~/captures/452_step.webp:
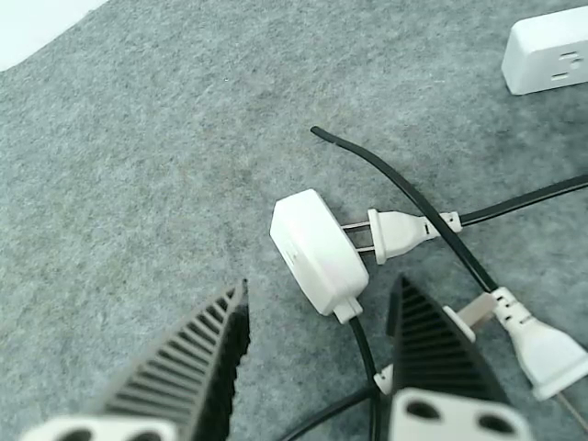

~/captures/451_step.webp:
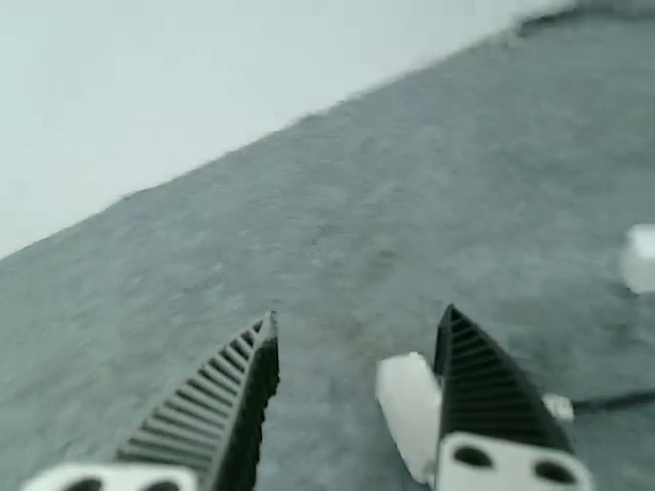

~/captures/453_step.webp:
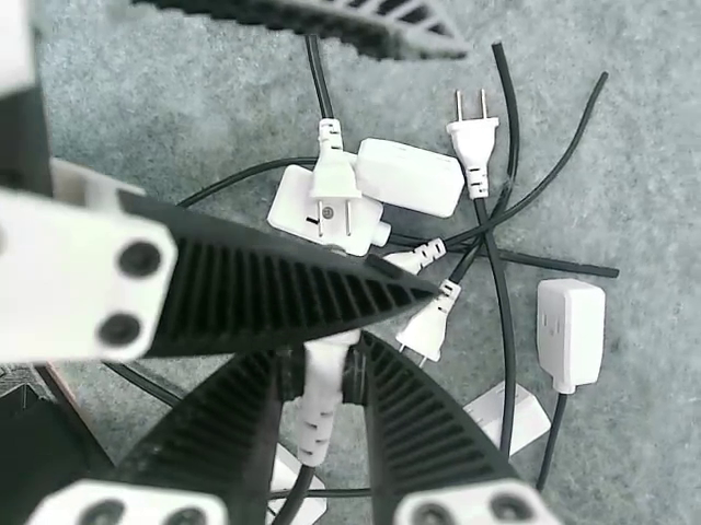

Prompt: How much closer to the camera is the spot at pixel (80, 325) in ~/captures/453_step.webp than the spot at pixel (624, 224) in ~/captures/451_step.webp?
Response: 19.9 cm

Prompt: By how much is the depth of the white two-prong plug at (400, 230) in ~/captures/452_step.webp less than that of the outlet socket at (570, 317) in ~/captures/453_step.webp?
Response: 5.3 cm

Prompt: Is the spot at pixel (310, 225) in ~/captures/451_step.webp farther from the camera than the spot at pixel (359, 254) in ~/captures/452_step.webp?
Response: yep

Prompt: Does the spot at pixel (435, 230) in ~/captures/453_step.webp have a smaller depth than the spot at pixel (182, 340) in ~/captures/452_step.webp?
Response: nope

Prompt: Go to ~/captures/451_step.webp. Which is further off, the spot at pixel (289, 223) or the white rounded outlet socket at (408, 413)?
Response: the spot at pixel (289, 223)

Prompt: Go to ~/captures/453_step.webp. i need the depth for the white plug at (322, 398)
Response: 12.8 cm

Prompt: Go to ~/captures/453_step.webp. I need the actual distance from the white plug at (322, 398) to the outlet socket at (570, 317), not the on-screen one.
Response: 15.3 cm

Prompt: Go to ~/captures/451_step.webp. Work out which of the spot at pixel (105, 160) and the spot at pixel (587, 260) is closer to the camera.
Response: the spot at pixel (587, 260)

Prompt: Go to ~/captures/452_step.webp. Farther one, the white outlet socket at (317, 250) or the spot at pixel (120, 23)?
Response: the spot at pixel (120, 23)

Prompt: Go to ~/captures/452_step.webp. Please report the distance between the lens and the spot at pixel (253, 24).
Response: 29.2 cm

